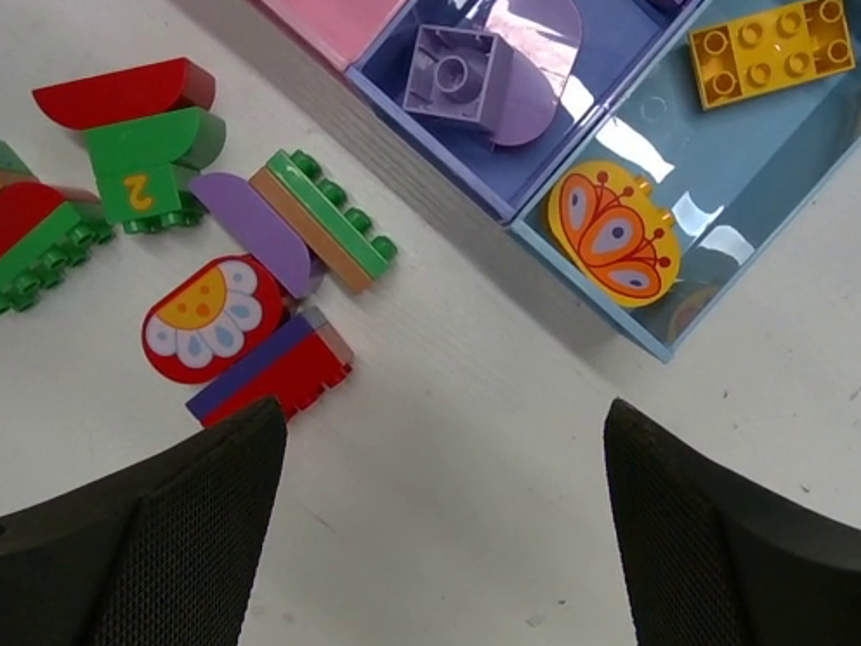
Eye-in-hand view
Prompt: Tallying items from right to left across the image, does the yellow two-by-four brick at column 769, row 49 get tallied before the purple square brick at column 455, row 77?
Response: Yes.

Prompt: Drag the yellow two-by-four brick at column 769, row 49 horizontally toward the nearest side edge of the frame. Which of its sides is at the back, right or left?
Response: Left.

